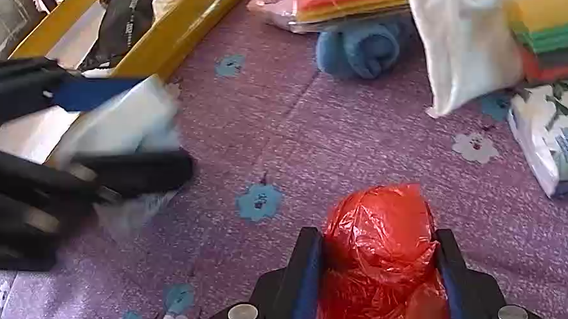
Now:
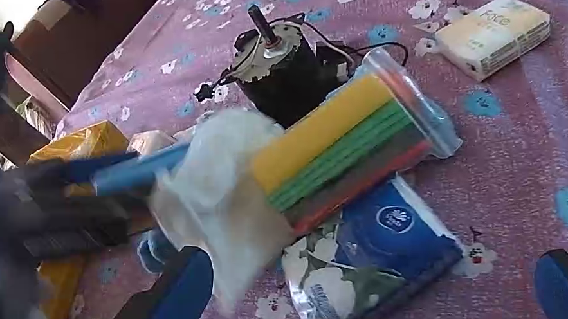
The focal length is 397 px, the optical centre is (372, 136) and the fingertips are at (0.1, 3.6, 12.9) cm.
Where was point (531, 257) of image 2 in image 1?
out of view
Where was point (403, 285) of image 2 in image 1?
out of view
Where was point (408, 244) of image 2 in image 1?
out of view
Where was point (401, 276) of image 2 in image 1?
out of view
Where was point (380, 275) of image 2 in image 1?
out of view
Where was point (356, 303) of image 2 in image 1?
out of view
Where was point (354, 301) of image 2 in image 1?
out of view
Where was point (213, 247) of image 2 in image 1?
[459, 48]
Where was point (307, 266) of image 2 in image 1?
[556, 110]
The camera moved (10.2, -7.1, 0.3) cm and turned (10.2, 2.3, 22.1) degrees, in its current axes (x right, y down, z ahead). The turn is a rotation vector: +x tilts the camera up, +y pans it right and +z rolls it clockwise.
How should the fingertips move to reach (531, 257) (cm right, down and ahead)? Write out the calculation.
Match in image 1: out of view, so can't triangulate
Estimated depth ≈ 16.2 cm
Right of the camera ≈ 7.1 cm
Down from the camera ≈ 5.4 cm
From the fingertips = (right, down, depth) − fingertips = (7.1, 5.4, 16.2) − (0.1, 3.6, 12.9) = (7.0, 1.8, 3.3) cm
Between the fingers? no
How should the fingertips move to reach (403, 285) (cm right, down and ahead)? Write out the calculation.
Match in image 1: out of view, so can't triangulate
Estimated depth ≈ 15.5 cm
Right of the camera ≈ 1.2 cm
Down from the camera ≈ 6.2 cm
From the fingertips = (right, down, depth) − fingertips = (1.2, 6.2, 15.5) − (0.1, 3.6, 12.9) = (1.1, 2.6, 2.6) cm
Between the fingers? no
